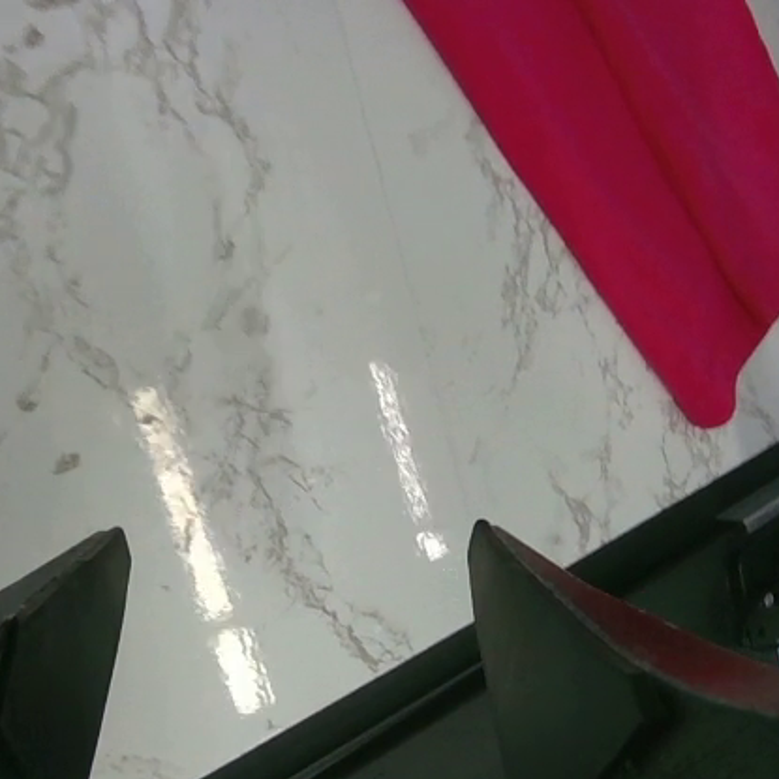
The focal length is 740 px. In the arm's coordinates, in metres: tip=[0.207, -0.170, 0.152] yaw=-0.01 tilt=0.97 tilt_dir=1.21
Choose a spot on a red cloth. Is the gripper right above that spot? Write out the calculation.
Red cloth: pixel (641, 113)
Going straight down, the gripper lands at: (127, 505)
Gap right in the picture ≈ 0.273 m
Gap up in the picture ≈ 0.203 m
Picture right, in the arm's axes = (cos(yaw), sin(yaw)) = (cos(-0.01), sin(-0.01)) = (1.000, -0.010)
Picture up, in the arm's axes = (-sin(yaw), cos(yaw)) = (0.010, 1.000)
Move = gap right × picture right + gap up × picture up = 0.273 × (1.000, -0.010) + 0.203 × (0.010, 1.000) = (0.275, 0.200) m
New position = tip + move = (0.207, -0.170) + (0.275, 0.200) = (0.482, 0.030) m
Distance to move = √(0.275² + 0.200²) = 0.340 m
Lined up (within 0.02 m)? 0.340 ≥ 0.02, so no
